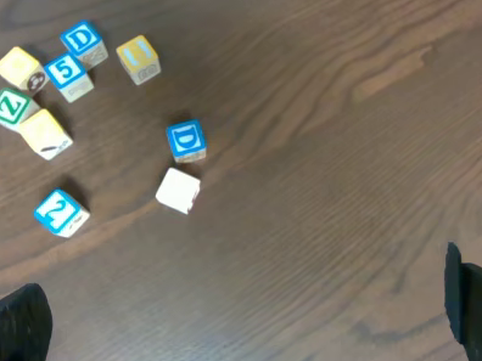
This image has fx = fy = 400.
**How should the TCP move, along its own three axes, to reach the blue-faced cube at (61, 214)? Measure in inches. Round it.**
The hand-frame displacement from the fingertips to the blue-faced cube at (61, 214) is 6 inches left, 4 inches down and 9 inches forward.

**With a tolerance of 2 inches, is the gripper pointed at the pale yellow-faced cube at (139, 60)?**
No.

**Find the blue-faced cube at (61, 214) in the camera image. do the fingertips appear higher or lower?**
In the camera image, the fingertips appear lower than the blue-faced cube at (61, 214).

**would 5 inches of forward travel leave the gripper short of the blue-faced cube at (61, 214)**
Yes.

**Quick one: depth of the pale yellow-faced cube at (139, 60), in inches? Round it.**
The pale yellow-faced cube at (139, 60) sits about 15 inches away.

